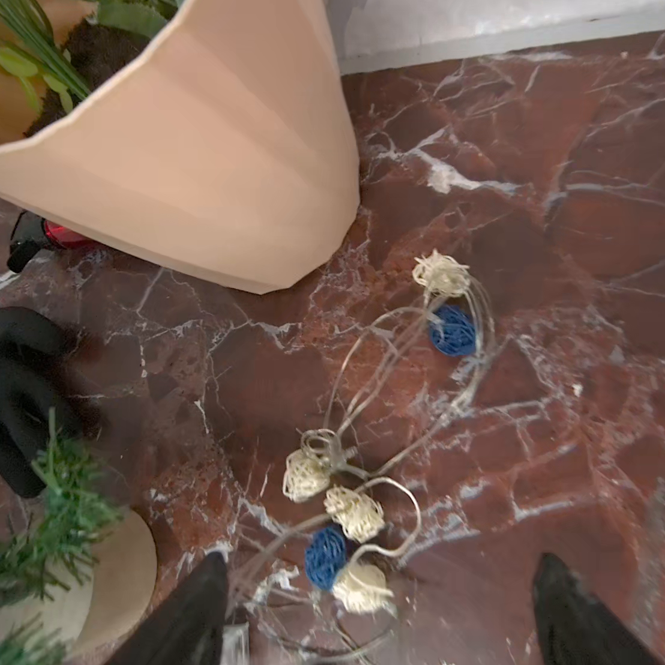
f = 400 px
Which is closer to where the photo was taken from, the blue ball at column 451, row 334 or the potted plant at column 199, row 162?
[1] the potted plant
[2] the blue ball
[1]
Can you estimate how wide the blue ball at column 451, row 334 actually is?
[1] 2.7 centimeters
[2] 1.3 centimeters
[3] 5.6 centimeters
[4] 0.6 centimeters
[1]
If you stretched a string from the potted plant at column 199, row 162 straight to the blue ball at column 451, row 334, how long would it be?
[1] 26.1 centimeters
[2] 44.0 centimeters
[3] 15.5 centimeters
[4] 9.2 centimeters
[3]
